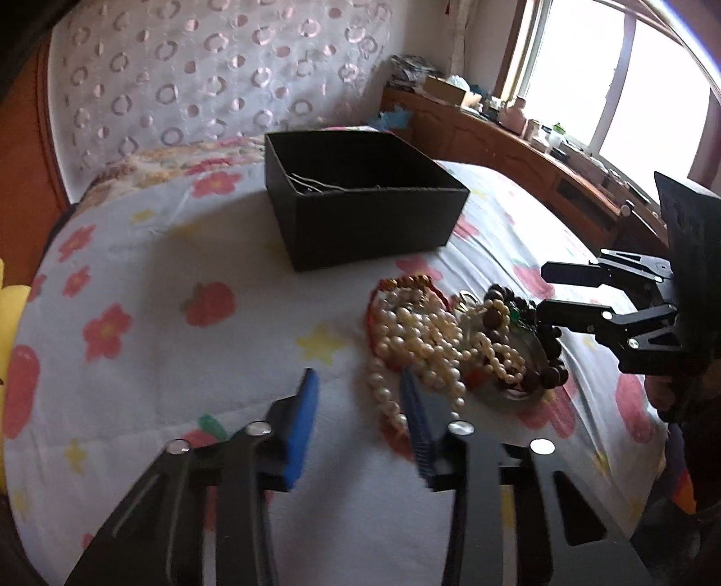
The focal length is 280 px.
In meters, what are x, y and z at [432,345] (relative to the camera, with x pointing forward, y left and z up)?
(0.134, -0.036, -0.019)

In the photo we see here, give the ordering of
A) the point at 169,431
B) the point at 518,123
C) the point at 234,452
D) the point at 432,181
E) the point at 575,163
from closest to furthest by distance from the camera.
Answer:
1. the point at 234,452
2. the point at 169,431
3. the point at 432,181
4. the point at 575,163
5. the point at 518,123

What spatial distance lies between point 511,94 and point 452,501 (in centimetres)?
218.9

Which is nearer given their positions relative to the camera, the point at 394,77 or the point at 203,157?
the point at 203,157

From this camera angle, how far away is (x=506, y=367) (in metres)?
0.135

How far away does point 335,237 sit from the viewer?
0.160 m

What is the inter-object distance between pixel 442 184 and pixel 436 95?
1.756 m

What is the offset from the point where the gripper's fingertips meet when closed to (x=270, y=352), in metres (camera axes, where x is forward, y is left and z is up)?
(0.005, 0.045, 0.012)

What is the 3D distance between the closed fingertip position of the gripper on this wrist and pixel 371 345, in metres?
0.022

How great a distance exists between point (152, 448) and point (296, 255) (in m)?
0.133

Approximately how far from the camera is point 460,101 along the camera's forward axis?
1.241m

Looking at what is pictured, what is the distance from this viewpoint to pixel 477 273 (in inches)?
8.06

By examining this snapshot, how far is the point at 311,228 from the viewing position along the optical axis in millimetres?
147

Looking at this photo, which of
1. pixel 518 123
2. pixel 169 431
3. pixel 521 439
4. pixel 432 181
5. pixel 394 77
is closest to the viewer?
pixel 169 431

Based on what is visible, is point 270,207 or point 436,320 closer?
point 436,320

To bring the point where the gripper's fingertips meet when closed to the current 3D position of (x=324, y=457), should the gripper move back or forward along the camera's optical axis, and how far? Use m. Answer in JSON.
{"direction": "back", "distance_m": 0.023}

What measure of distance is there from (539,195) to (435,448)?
141.2cm

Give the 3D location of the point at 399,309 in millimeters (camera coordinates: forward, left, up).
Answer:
(146, -21, -1)

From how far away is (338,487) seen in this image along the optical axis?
0.327 ft

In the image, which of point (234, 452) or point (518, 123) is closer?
point (234, 452)

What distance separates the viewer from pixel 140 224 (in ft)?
0.597

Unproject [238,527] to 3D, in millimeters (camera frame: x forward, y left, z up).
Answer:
(40, 25, -46)

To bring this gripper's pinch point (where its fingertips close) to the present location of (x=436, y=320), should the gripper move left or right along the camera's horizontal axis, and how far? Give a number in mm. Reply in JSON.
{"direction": "right", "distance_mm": 41}

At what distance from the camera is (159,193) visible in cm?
21.4

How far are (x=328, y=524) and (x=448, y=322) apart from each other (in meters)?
0.115

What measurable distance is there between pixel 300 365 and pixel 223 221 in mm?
141

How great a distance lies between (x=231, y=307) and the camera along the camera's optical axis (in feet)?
0.485
